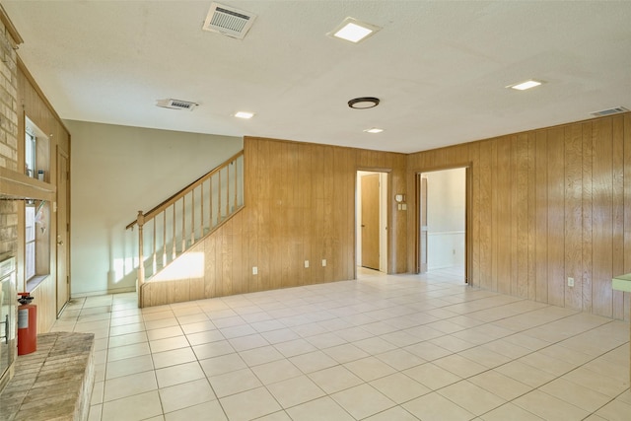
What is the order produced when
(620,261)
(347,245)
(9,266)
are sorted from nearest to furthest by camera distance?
(9,266) → (620,261) → (347,245)

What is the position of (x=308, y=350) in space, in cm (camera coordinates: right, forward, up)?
(-7, 323, -132)

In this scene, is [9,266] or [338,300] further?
[338,300]

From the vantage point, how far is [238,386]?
258 centimetres

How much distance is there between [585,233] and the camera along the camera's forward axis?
439cm

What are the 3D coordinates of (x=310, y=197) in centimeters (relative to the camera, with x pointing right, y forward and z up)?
(-9, 599, 22)

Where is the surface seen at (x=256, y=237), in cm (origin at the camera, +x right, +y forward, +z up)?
(-95, 553, -43)

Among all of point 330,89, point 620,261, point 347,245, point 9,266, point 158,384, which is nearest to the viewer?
point 9,266

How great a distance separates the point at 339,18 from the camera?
2.04 metres

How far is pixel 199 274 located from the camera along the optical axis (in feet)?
16.5

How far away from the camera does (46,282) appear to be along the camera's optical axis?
359 cm

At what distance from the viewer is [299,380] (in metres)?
2.68

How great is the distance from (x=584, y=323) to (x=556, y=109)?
8.13 feet

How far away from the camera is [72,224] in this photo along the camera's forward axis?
499 cm

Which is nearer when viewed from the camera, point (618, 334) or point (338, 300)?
point (618, 334)

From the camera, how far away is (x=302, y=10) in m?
1.95

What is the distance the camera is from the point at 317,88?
323cm

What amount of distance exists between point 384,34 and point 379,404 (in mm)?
2472

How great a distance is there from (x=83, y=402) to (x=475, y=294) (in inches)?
200

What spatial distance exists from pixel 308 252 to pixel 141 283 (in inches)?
103

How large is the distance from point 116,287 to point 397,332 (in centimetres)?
424

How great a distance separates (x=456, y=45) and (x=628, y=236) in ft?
11.3

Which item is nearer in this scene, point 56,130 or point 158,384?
point 158,384
